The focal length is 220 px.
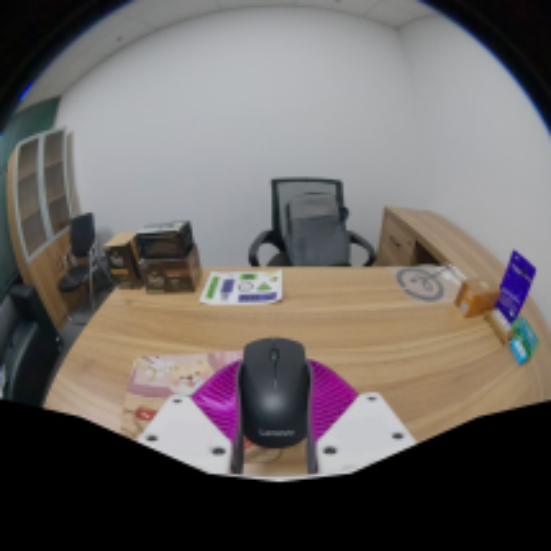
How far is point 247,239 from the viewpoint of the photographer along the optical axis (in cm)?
178.7

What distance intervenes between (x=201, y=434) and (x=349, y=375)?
331 mm

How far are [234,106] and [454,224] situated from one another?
170.3cm

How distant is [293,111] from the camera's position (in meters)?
1.254

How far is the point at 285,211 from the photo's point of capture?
1.174 metres

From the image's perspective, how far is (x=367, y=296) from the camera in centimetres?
52.0

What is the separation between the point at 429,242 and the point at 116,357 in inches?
45.41

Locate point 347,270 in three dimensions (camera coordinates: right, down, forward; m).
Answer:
(0.206, -0.015, 0.624)

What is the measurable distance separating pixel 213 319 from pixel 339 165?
4.793 feet

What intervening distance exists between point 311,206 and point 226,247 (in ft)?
2.978

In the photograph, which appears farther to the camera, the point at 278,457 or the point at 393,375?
the point at 393,375

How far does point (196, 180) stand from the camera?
154.3 centimetres

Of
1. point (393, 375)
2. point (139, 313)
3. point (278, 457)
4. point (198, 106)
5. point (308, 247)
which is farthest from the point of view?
point (198, 106)

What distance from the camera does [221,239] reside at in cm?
179.6

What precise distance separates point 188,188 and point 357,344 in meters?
1.660

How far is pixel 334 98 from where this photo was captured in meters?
1.173

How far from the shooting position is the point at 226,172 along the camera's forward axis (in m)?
1.517

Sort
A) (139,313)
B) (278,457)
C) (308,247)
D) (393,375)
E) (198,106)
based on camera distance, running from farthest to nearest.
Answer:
(198,106) → (308,247) → (139,313) → (393,375) → (278,457)

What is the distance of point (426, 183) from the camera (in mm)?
1337

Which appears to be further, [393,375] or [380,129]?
[380,129]

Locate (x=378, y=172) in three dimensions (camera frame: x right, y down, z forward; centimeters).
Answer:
(77.4, -78.3, 145.0)

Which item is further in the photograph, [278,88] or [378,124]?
[378,124]

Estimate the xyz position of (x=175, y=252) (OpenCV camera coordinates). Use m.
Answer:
(-0.238, -0.056, 0.497)
